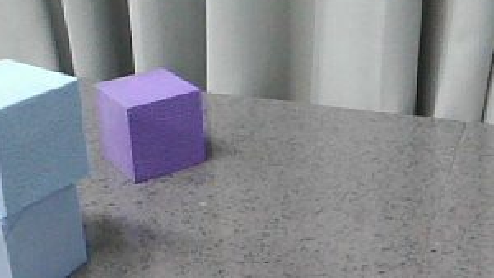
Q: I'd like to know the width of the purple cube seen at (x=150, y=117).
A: 75 millimeters
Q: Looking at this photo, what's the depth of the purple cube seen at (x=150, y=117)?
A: 577 millimeters
